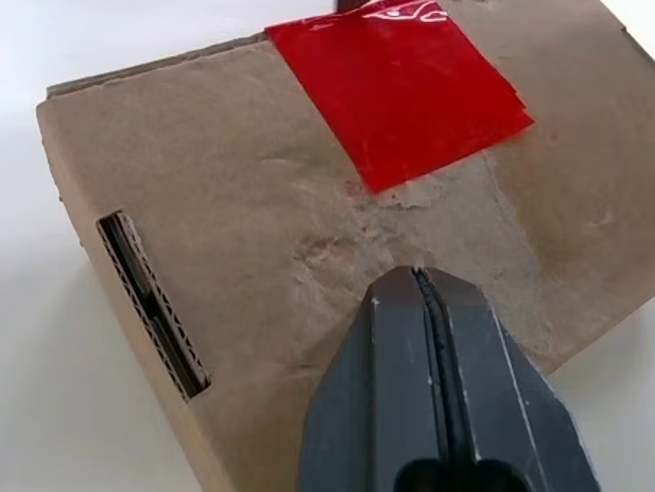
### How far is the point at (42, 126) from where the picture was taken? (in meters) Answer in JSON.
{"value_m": 0.108}

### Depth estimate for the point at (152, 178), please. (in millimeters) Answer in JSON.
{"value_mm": 104}

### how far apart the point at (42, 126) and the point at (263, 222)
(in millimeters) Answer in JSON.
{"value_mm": 44}

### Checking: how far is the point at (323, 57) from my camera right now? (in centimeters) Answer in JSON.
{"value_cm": 12.6}

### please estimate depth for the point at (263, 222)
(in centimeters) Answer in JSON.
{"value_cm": 10.3}

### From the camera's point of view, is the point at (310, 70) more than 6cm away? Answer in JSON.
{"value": true}

